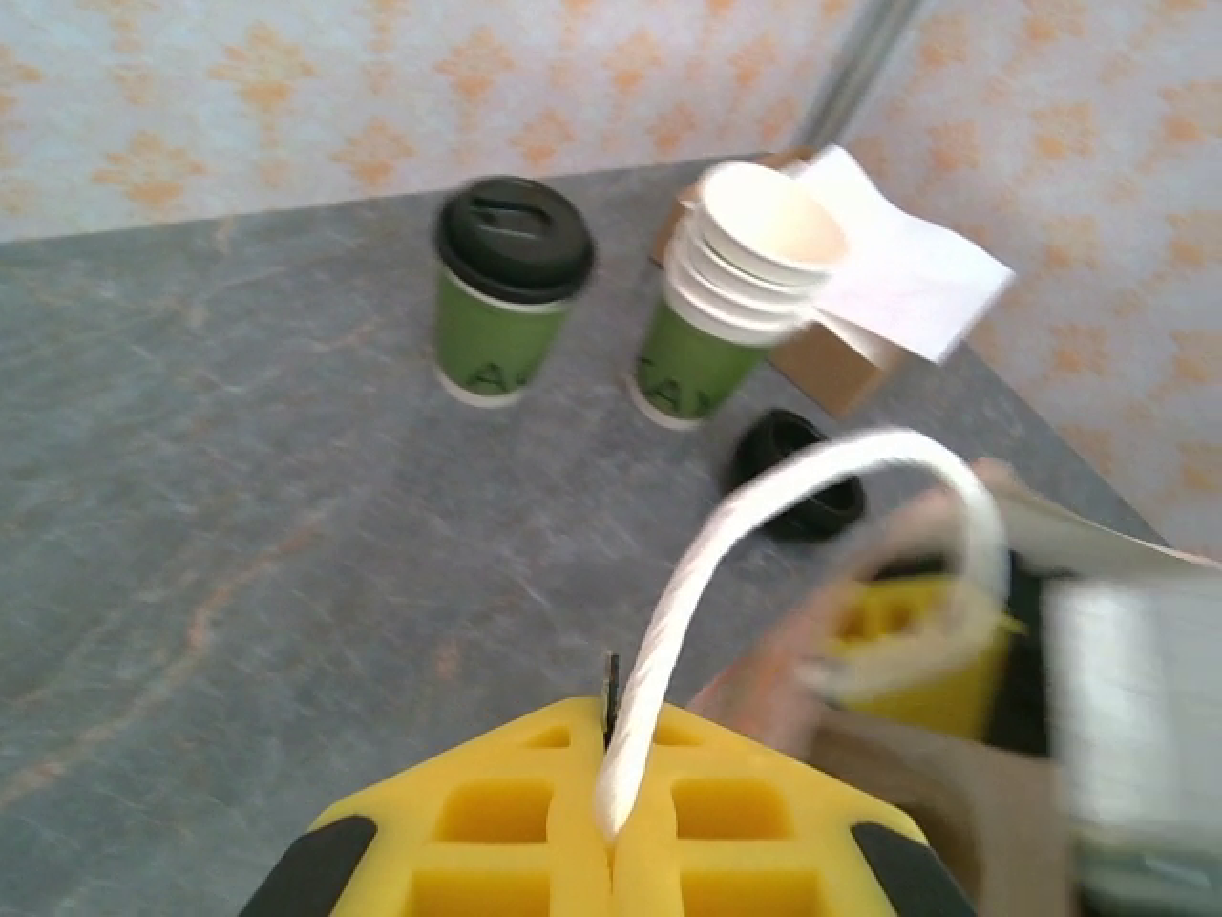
What gripper opening do I need for the black lid located at x=516, y=239?
A. 12 centimetres
B. 8 centimetres
C. 17 centimetres
D. 24 centimetres
B. 8 centimetres

i need the depth for the black lid located at x=516, y=239
A. 38 centimetres
B. 22 centimetres
C. 68 centimetres
D. 120 centimetres
A. 38 centimetres

